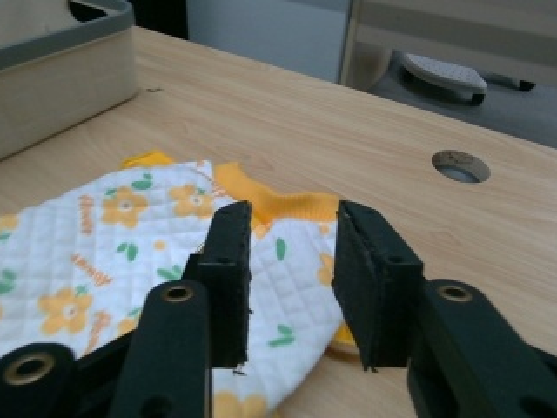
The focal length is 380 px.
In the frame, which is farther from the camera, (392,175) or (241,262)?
(392,175)

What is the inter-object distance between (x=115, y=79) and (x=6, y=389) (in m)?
0.38

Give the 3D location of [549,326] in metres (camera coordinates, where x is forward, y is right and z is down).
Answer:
(0.226, 0.157, 0.069)

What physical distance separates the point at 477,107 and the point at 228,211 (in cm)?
174.7

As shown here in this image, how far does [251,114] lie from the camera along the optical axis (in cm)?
39.3

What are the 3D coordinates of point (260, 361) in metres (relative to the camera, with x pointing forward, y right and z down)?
(0.175, -0.009, 0.071)

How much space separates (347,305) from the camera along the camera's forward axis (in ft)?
0.30

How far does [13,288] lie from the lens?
18.8 centimetres

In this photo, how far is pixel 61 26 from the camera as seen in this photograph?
1.414ft

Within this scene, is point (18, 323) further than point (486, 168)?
No

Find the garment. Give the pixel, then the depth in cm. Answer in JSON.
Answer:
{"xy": [110, 235], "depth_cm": 22.7}

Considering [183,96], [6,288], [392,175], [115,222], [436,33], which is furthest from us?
[436,33]

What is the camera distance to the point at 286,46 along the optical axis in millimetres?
1374

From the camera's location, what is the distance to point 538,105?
160.9 cm

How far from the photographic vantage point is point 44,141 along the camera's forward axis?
1.107 feet

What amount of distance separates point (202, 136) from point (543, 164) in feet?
1.03

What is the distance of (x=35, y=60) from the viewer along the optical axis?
0.967 ft

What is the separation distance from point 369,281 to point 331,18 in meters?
1.35
